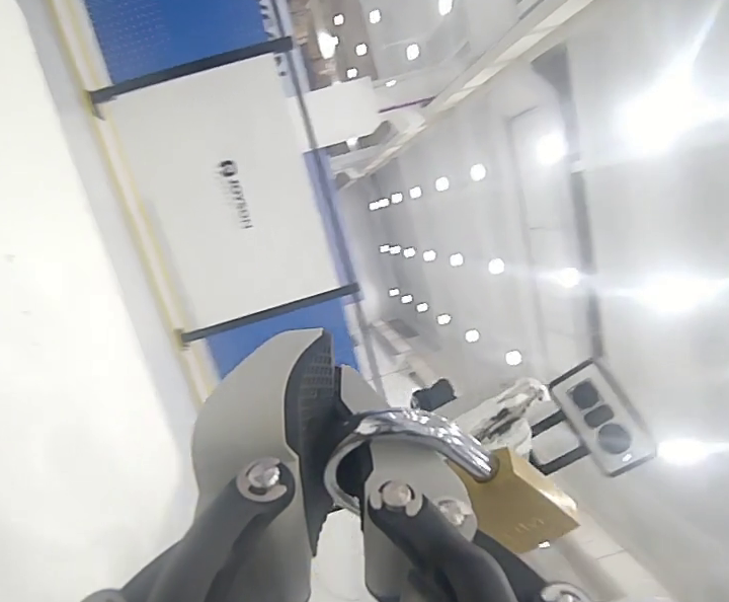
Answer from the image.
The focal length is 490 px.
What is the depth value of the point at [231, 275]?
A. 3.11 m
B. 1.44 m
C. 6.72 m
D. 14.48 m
A. 3.11 m
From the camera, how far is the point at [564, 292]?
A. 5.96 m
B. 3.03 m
A. 5.96 m
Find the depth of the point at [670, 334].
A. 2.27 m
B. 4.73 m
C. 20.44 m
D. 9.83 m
B. 4.73 m
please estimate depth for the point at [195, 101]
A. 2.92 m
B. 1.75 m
A. 2.92 m
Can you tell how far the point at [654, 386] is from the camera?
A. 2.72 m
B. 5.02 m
B. 5.02 m
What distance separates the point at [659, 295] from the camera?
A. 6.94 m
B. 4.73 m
B. 4.73 m
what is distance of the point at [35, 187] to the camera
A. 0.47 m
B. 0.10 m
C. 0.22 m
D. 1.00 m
A. 0.47 m
